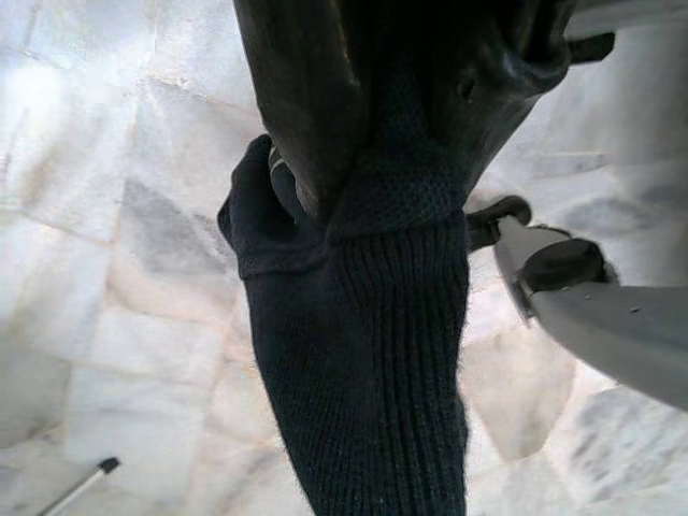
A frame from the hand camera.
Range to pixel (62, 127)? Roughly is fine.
About 69 cm.
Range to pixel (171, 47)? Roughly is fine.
About 66 cm.
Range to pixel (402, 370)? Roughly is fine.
About 6 cm.
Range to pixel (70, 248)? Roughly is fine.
About 75 cm.
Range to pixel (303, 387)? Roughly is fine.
About 8 cm.
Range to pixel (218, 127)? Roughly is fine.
About 70 cm.
